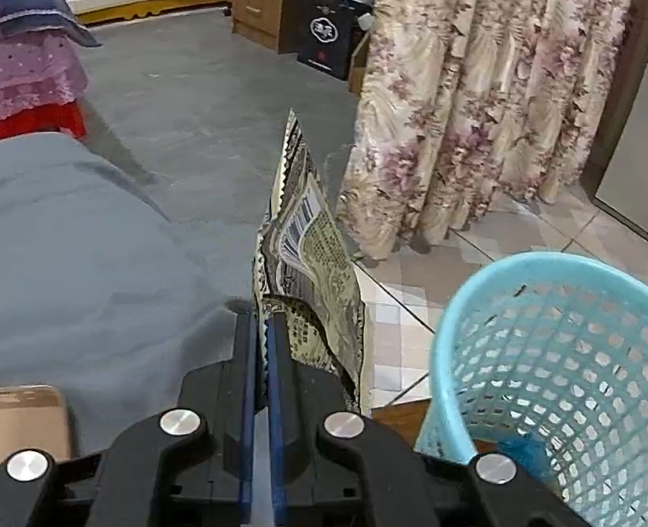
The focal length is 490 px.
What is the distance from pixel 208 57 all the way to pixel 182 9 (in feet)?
2.60

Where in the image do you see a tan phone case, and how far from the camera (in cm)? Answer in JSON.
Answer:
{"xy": [8, 434], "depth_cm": 20.4}

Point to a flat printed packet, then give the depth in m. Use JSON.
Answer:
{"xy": [311, 260], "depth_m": 0.147}

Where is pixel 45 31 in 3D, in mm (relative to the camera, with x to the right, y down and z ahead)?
(-616, -514, 870)

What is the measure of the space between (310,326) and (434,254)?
3.411ft

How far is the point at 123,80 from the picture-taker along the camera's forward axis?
5.433 feet

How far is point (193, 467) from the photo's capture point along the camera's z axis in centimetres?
7.4

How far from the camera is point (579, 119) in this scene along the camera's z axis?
3.541 ft

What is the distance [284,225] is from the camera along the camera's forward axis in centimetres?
14.1

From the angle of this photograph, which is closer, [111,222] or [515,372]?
[111,222]

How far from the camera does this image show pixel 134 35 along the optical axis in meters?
2.04

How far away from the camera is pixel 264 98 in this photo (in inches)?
65.18

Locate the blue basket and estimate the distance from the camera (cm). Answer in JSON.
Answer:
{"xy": [575, 386], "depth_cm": 41.7}

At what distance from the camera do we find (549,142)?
1121mm

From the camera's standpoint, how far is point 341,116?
1.61m

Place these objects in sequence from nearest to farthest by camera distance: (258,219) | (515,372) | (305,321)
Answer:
(305,321), (515,372), (258,219)

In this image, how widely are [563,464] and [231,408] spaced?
480mm

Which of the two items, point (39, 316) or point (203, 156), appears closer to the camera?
point (39, 316)

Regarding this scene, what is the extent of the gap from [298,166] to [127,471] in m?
0.11

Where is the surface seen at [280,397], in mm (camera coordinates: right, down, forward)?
(-8, 26, 93)
